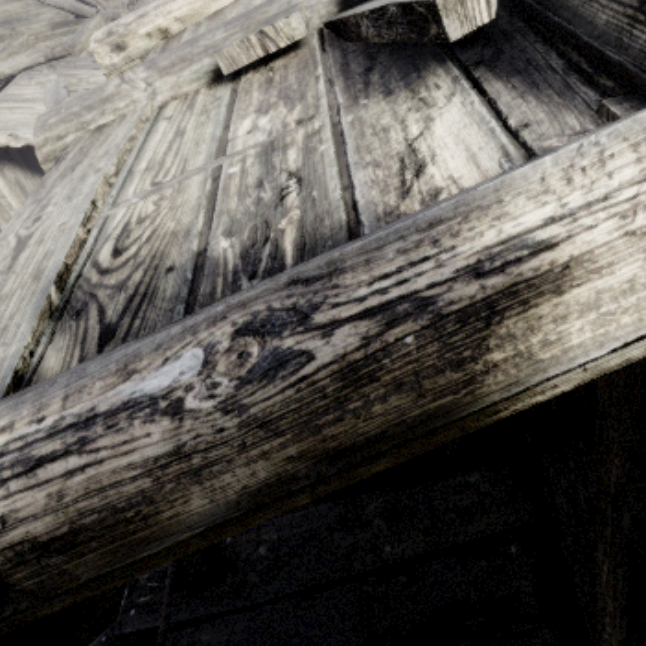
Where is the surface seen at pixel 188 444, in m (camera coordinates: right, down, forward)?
(-0.21, 0.19, 1.03)

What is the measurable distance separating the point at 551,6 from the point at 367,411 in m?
1.34

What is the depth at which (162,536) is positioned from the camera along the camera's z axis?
1.13 metres

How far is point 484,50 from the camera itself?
1.70 metres

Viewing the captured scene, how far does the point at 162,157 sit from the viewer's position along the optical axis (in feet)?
7.50

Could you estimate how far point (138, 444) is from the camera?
1056 mm

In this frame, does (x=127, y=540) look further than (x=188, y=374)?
Yes

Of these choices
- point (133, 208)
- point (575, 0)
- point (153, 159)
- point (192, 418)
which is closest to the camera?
point (192, 418)

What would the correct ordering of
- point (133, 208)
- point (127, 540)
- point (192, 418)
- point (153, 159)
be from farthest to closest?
point (153, 159) > point (133, 208) > point (127, 540) > point (192, 418)

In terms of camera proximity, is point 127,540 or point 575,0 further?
point 575,0

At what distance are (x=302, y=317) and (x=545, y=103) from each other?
85 cm

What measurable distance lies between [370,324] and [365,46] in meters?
1.66

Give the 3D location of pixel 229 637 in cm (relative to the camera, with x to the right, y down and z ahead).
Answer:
(-49, 177, 378)

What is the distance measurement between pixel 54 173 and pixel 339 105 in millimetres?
1376

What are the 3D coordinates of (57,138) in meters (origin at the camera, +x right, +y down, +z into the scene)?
(-1.25, -0.91, 2.99)

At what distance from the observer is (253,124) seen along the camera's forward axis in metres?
2.12

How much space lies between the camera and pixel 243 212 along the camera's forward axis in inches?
65.1

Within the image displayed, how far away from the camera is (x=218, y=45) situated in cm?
277

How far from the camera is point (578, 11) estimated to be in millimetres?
1400

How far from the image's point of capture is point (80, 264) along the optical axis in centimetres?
190

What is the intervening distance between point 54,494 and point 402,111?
125 cm

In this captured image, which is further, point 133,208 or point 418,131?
point 133,208

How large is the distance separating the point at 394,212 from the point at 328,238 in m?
0.17
